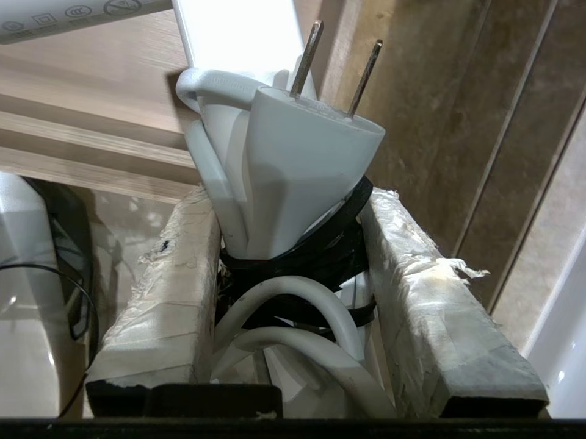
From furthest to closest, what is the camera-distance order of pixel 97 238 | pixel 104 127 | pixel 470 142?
pixel 97 238 → pixel 104 127 → pixel 470 142

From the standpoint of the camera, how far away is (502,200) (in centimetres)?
32.2

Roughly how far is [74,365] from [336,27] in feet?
2.166

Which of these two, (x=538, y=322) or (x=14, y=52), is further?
(x=14, y=52)

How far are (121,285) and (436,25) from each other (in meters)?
0.739

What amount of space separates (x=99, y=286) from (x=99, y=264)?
0.049 metres

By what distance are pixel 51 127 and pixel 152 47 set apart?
16.0 cm

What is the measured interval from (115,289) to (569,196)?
31.48 inches

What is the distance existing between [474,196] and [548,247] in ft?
0.255

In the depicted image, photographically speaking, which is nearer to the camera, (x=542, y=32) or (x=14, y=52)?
(x=542, y=32)

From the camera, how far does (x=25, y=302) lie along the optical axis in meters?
0.555

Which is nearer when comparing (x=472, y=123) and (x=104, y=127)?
(x=472, y=123)

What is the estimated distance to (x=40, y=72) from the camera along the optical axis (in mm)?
463

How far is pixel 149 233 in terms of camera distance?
797mm

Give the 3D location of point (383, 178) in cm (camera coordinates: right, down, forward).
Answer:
(11.8, -5.4, 52.8)

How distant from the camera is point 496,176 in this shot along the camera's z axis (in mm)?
332

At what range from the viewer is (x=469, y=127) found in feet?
1.237

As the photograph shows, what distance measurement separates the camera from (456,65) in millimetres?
412

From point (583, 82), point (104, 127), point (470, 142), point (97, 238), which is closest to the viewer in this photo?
point (583, 82)

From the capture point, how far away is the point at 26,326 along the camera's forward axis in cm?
56.6

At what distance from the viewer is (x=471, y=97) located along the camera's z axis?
1.247 ft

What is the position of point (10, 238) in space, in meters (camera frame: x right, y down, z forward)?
(-0.408, 0.027, 0.526)

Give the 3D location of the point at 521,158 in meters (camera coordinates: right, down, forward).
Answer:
(0.172, -0.046, 0.310)
